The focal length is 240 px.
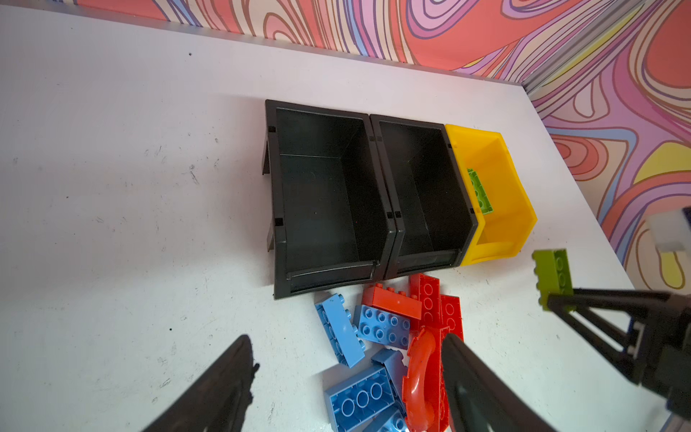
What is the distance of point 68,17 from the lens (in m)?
0.285

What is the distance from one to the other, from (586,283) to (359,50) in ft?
1.983

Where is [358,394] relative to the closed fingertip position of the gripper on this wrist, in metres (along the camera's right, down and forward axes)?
(0.013, 0.119, 0.145)

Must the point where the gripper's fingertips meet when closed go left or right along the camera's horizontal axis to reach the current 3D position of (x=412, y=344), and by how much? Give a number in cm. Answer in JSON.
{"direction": "right", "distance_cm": 6.9}

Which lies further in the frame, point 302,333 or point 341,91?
point 341,91

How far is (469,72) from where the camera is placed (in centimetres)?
61.3

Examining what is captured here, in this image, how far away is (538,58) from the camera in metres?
0.632

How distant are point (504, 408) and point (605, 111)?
82.0cm

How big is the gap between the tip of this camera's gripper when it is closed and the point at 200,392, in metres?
0.050

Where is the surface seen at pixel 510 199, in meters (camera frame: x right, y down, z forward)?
(0.259, -0.018, 0.381)

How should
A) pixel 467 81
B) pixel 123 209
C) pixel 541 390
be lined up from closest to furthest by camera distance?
pixel 123 209 < pixel 541 390 < pixel 467 81

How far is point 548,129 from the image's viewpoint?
68.1 centimetres

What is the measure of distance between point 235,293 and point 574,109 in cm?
86.7

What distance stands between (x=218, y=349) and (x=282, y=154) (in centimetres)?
21.3

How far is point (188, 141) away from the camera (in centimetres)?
28.2

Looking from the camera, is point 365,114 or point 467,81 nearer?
point 365,114

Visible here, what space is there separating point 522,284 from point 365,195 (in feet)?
1.036

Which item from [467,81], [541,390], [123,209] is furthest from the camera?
[467,81]

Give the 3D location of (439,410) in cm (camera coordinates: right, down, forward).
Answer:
(9.7, 19.2, 25.1)

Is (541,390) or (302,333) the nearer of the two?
(302,333)

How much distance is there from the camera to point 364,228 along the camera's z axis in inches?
11.49

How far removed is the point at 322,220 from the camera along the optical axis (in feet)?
0.994

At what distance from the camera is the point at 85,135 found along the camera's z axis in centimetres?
24.7

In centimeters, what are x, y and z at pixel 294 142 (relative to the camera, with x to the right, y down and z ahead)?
(-6.3, -8.1, 30.0)

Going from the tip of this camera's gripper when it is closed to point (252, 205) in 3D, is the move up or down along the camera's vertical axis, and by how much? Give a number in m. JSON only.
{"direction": "up", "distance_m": 0.059}

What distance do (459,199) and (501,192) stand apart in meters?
0.133

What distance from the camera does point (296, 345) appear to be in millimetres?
251
